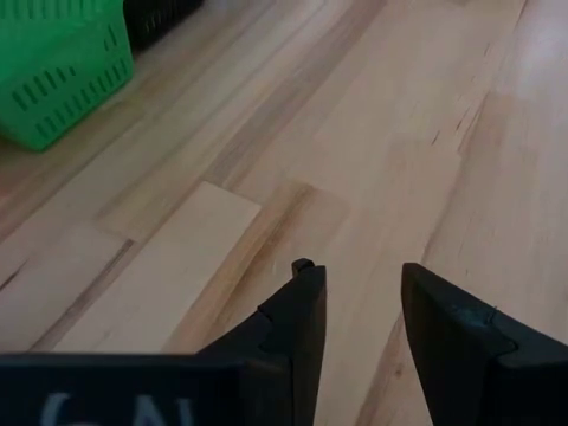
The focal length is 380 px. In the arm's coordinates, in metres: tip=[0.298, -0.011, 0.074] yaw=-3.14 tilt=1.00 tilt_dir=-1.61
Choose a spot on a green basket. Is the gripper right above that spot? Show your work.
Green basket: pixel (38, 71)
Where the gripper would land: (346, 363)
Offset right in the picture ≈ -0.180 m
Offset up in the picture ≈ 0.147 m
Picture right, in the arm's axes = (cos(yaw), sin(yaw)) = (cos(-3.14), sin(-3.14)) = (-1.000, -0.002)
Picture up, in the arm's axes = (-sin(yaw), cos(yaw)) = (0.002, -1.000)
Move = offset right × picture right + offset up × picture up = -0.180 × (-1.000, -0.002) + 0.147 × (0.002, -1.000) = (0.180, -0.147) m
Goal = tip + move = (0.298, -0.011) + (0.180, -0.147) = (0.478, -0.158) m
Distance to move = √(0.180² + (-0.147)²) = 0.232 m
Lined up (within 0.02 m)? 0.232 ≥ 0.02, so no
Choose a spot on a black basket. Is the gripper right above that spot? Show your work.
Black basket: pixel (146, 18)
Where the gripper would land: (346, 363)
Offset right in the picture ≈ -0.152 m
Offset up in the picture ≈ 0.244 m
Picture right, in the arm's axes = (cos(yaw), sin(yaw)) = (cos(-3.14), sin(-3.14)) = (-1.000, -0.002)
Picture up, in the arm's axes = (-sin(yaw), cos(yaw)) = (0.002, -1.000)
Move = offset right × picture right + offset up × picture up = -0.152 × (-1.000, -0.002) + 0.244 × (0.002, -1.000) = (0.152, -0.244) m
Goal = tip + move = (0.298, -0.011) + (0.152, -0.244) = (0.450, -0.255) m
Distance to move = √(0.152² + (-0.244)²) = 0.287 m
Lined up (within 0.02 m)? 0.287 ≥ 0.02, so no
